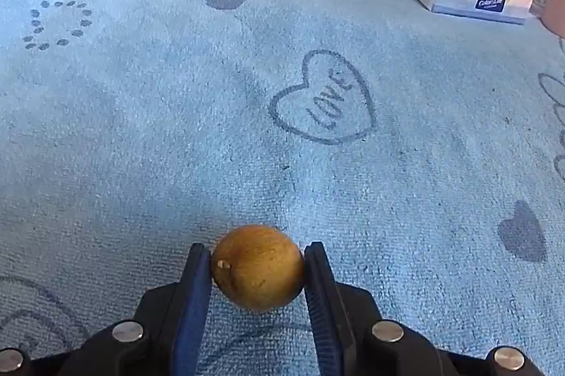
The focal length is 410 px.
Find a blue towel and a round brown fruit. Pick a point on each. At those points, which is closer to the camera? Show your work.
Blue towel: pixel (128, 85), depth ≈ 21.1 cm
Round brown fruit: pixel (257, 267), depth ≈ 10.9 cm
Comparison: 10.9 < 21.1
Closer to the camera: round brown fruit
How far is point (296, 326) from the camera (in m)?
0.127
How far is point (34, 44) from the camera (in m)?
0.225
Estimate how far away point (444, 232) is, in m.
0.160
